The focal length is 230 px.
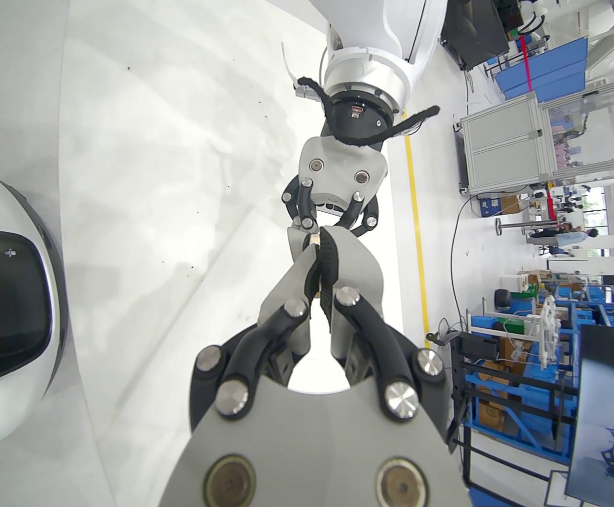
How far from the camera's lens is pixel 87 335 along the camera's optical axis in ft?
0.752

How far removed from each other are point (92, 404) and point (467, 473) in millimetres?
3840

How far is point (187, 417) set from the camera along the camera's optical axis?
0.278 metres

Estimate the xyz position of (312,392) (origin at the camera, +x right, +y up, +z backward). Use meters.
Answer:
(0.001, -0.267, -0.403)

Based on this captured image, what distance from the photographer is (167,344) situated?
273 mm

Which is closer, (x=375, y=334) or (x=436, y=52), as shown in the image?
(x=375, y=334)

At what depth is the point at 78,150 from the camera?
23.0 centimetres

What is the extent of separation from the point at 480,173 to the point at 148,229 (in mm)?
3344

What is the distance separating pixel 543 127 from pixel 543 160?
339 mm

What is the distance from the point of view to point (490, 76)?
4.691m

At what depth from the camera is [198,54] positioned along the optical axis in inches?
12.26

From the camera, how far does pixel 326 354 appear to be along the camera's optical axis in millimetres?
429

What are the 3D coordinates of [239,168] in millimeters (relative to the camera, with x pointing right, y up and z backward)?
(-112, 115, -344)

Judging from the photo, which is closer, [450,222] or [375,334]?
[375,334]

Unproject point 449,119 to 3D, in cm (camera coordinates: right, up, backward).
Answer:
(172.7, 156.7, -279.2)

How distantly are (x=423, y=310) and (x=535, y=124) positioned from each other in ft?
7.569

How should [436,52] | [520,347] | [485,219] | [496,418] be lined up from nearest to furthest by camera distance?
[496,418], [520,347], [436,52], [485,219]

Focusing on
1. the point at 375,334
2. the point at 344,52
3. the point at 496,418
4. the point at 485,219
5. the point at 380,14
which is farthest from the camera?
the point at 485,219

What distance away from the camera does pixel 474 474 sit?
2.351 meters

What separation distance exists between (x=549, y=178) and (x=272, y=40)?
3.088 metres

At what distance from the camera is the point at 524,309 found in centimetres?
344.1

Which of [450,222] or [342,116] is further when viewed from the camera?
[450,222]

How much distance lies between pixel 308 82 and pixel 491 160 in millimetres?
3266
